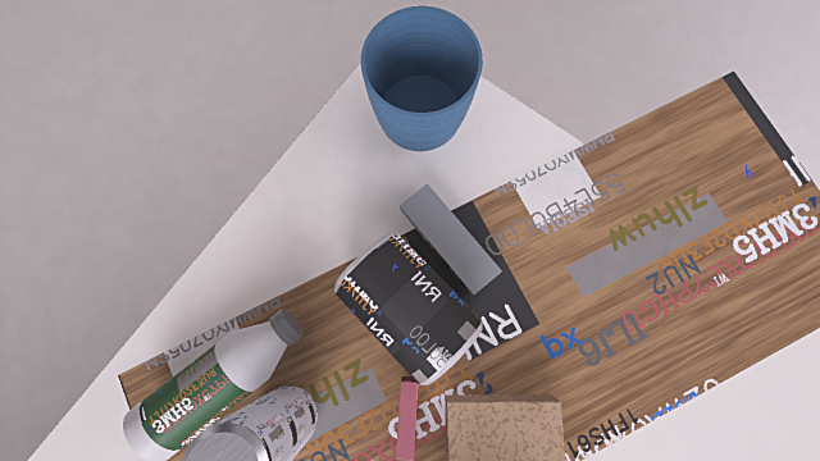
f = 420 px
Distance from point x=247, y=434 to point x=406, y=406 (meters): 0.141
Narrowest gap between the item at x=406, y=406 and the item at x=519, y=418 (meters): 0.025
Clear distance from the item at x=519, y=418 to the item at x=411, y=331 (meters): 0.024
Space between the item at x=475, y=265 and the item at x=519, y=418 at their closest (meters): 0.088
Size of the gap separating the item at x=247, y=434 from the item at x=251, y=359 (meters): 0.008
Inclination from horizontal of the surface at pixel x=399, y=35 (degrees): 88
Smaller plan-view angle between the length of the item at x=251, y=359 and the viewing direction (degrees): 55
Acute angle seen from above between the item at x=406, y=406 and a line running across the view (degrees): 86
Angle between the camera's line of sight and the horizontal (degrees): 79
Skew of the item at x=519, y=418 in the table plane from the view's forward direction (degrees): 87
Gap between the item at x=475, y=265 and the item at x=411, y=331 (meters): 0.016
